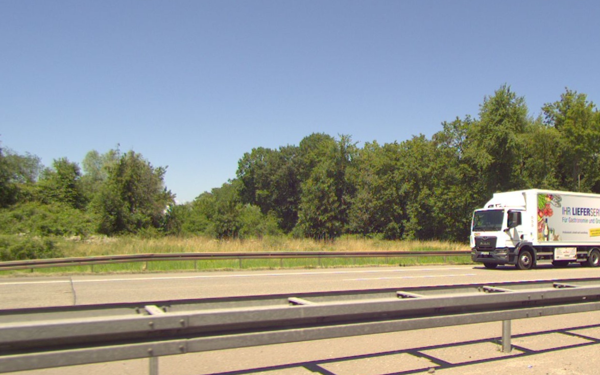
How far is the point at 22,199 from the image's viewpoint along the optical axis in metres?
52.6

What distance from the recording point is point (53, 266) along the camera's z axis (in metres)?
20.5

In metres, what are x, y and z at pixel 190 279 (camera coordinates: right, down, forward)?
(-3.26, 2.68, 15.53)

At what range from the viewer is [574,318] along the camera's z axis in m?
7.45

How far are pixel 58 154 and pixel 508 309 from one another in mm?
62868

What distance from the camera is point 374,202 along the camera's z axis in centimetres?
7469

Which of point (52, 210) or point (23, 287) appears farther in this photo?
point (52, 210)

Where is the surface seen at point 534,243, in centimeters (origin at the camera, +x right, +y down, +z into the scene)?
(1092, 249, 2221)

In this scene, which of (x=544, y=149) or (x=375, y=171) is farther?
(x=375, y=171)

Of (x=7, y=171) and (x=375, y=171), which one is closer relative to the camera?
(x=7, y=171)

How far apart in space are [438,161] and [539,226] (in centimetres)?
4153

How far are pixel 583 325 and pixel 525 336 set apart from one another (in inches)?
56.4

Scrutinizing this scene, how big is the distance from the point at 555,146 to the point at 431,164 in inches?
722

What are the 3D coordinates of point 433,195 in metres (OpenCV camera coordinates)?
(16.72, 0.93, 61.32)

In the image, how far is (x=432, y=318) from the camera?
16.1 feet

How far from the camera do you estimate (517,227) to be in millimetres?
22260

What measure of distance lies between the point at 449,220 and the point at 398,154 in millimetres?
18394

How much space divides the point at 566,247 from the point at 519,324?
1894 centimetres

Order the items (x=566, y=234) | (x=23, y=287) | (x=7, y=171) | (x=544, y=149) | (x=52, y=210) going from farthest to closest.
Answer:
1. (x=544, y=149)
2. (x=7, y=171)
3. (x=52, y=210)
4. (x=566, y=234)
5. (x=23, y=287)

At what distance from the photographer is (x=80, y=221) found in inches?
1972

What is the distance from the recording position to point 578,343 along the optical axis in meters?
5.86

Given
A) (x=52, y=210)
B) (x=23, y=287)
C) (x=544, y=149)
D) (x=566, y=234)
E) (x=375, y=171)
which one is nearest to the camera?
(x=23, y=287)

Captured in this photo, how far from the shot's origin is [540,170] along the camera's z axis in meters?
68.8
